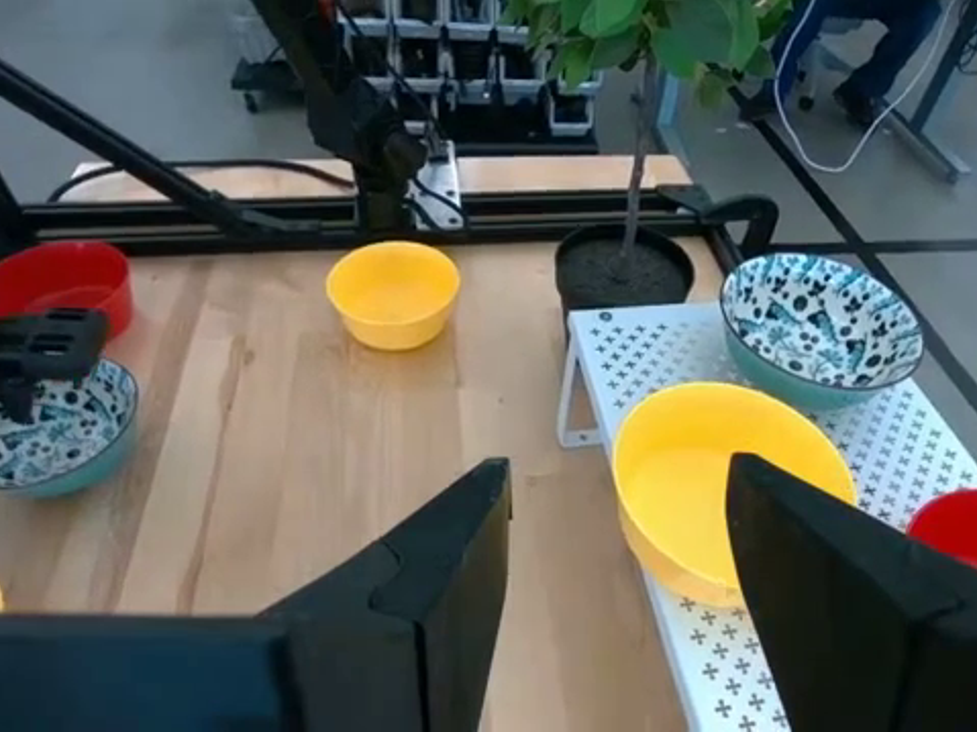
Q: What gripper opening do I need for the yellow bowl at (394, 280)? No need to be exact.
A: 4 in
